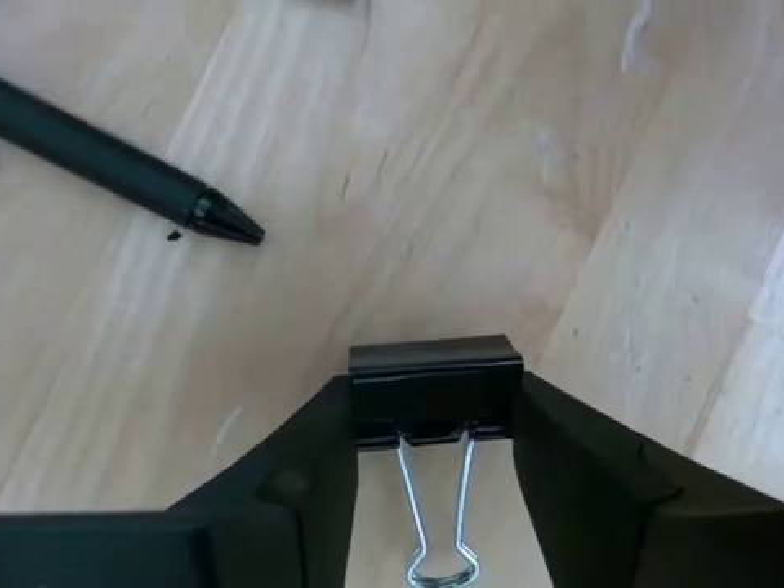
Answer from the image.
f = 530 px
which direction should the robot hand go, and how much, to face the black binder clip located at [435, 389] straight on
0.0 inches to the right, 0.2 inches up

